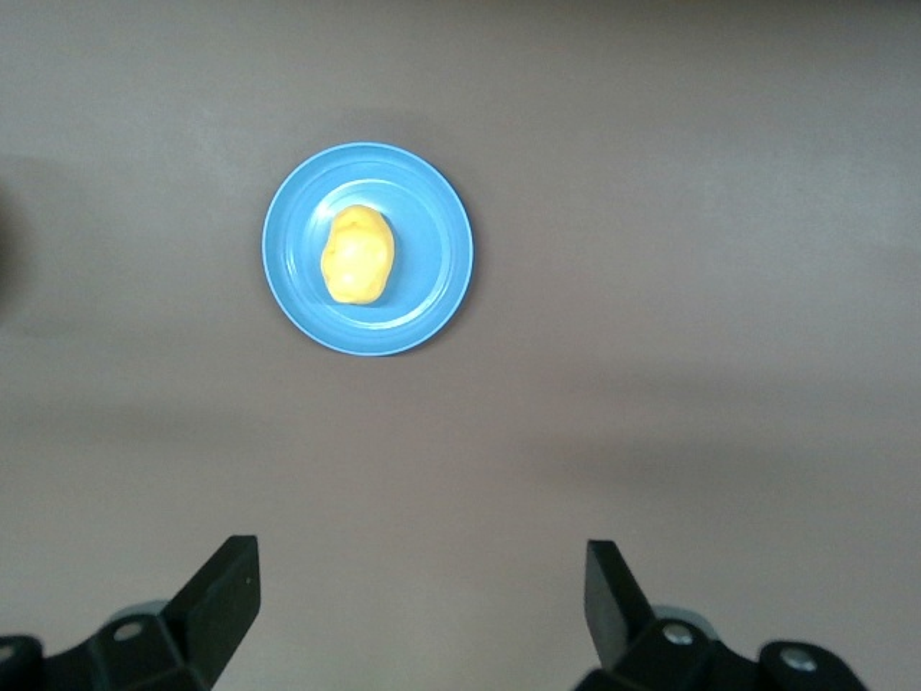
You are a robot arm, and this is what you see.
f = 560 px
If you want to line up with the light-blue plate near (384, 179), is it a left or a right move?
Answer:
Left, no doubt.
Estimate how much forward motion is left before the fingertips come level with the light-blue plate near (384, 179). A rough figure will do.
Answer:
Close to 39 centimetres.
